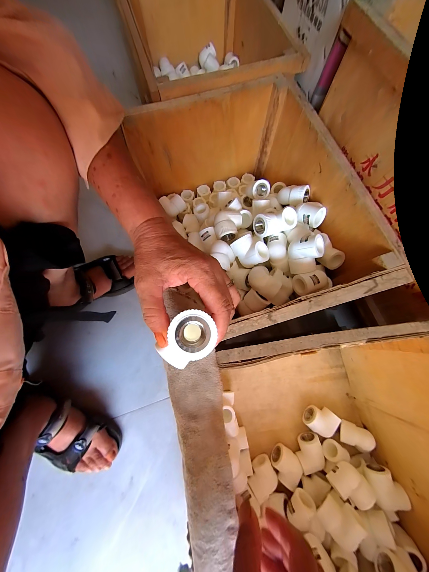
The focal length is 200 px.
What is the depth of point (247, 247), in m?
0.324
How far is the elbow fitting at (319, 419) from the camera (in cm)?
40.3
